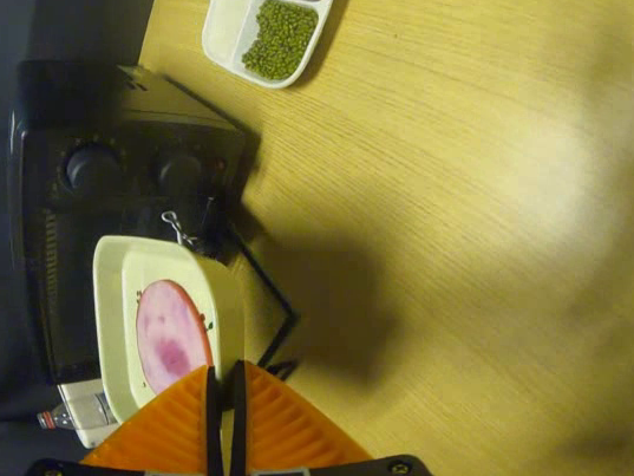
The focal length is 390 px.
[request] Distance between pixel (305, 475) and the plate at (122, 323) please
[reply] around 0.199 m
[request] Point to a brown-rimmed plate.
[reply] not in the image
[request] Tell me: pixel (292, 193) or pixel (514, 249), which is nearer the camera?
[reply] pixel (514, 249)
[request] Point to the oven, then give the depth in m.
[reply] (122, 169), 0.221 m
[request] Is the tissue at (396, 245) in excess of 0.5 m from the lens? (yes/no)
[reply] no tissue visible
